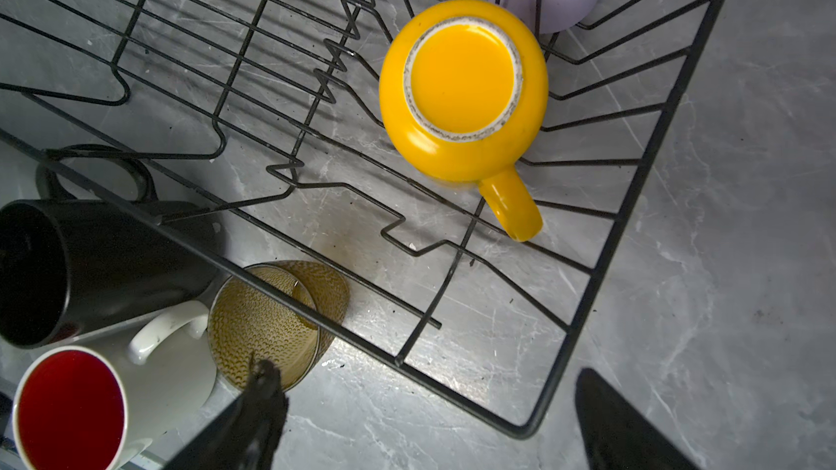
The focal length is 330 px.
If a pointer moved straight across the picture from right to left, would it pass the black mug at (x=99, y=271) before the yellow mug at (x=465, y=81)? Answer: No
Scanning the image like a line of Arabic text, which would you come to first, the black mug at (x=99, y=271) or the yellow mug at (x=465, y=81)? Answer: The yellow mug
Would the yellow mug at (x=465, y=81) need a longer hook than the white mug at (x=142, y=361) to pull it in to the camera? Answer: No
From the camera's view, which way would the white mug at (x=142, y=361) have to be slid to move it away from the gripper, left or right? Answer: Left
